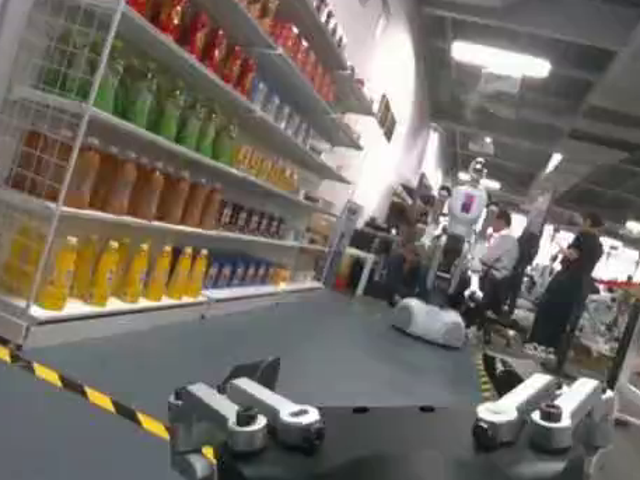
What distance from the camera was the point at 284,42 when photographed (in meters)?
2.286

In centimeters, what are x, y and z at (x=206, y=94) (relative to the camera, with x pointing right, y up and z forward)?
(-47.4, 61.4, 203.3)

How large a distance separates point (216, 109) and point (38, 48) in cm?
77.6

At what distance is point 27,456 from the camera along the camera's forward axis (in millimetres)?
936

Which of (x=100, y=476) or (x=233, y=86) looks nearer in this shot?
(x=100, y=476)

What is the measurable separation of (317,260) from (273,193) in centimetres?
167.4

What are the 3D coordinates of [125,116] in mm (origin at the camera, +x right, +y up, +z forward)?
(-610, 388, 1537)

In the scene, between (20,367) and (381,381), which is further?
(381,381)

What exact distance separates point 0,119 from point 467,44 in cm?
498.2

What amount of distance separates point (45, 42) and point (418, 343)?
3049 millimetres

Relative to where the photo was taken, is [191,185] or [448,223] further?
[448,223]

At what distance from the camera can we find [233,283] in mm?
2909

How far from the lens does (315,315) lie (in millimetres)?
3493

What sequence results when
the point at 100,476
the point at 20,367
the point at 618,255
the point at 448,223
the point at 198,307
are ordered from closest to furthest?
the point at 100,476 → the point at 20,367 → the point at 198,307 → the point at 448,223 → the point at 618,255

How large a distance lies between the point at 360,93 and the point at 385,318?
6.902ft

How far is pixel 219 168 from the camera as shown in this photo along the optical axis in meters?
2.165

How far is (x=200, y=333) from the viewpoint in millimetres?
2142

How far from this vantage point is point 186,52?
1.608 metres

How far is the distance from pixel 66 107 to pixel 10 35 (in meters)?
0.330

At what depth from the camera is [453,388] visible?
8.122 ft

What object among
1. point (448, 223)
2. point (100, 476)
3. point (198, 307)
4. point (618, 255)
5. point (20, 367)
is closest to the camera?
point (100, 476)

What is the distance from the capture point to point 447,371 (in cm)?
291.2

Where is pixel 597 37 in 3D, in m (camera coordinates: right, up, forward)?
(2.548, 1.868, 4.067)
